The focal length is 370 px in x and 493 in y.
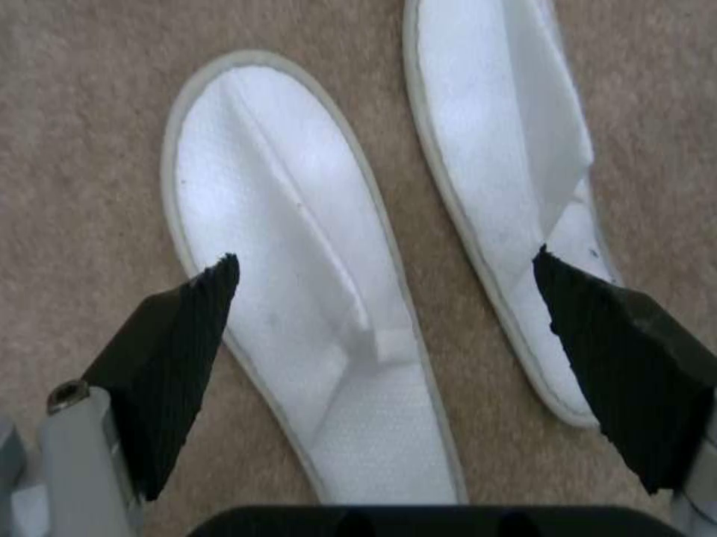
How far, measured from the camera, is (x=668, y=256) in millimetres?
268

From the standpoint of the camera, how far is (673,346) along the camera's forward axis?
0.254 feet

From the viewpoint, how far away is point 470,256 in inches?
9.07

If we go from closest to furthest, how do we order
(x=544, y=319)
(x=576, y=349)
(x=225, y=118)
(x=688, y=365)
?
(x=688, y=365) → (x=576, y=349) → (x=225, y=118) → (x=544, y=319)

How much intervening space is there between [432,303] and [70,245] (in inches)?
8.01

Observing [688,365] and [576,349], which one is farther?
[576,349]

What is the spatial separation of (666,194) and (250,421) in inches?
12.33

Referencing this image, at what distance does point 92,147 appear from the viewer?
0.618 feet

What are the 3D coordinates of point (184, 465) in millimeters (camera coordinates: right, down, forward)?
(-100, 83, 204)

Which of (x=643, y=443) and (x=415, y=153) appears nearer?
(x=643, y=443)

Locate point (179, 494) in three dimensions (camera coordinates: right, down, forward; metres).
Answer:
(-0.103, 0.096, 0.204)

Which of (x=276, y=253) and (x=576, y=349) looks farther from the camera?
(x=276, y=253)

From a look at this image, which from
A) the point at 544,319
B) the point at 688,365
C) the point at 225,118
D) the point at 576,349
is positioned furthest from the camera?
the point at 544,319

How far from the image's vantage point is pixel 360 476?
21.3 cm

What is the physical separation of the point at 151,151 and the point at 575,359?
20.8 centimetres

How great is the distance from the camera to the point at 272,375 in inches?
7.95

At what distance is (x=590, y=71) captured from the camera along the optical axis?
248 mm

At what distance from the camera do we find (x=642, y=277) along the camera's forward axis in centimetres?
26.4

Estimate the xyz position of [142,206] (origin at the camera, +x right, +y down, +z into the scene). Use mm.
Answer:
(-118, -26, 194)

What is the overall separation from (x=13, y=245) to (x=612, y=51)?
1.222ft

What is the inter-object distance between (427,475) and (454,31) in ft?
0.64

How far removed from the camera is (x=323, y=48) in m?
0.21

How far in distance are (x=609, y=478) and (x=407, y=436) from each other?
168 millimetres
